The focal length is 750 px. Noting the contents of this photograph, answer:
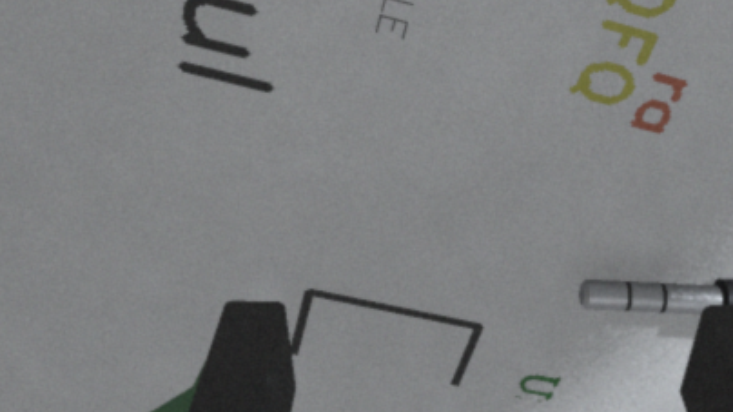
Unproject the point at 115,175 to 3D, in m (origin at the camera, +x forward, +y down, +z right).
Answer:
(0.153, -0.006, -0.049)

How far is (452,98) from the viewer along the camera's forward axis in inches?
5.47

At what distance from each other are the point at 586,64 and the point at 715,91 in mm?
25

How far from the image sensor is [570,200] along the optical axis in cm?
15.0

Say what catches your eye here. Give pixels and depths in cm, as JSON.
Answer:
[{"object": "plug", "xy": [690, 298], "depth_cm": 15.3}]

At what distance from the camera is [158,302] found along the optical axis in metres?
0.17

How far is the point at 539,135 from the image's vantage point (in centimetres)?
14.2

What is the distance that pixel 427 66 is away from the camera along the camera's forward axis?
0.14 m

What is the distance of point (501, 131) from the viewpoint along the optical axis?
0.14m

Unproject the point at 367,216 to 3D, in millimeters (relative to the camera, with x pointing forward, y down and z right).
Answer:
(155, 2, 0)

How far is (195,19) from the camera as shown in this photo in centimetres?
13.4

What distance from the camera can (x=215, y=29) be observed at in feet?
0.44

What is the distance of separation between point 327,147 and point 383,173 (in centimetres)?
1.2
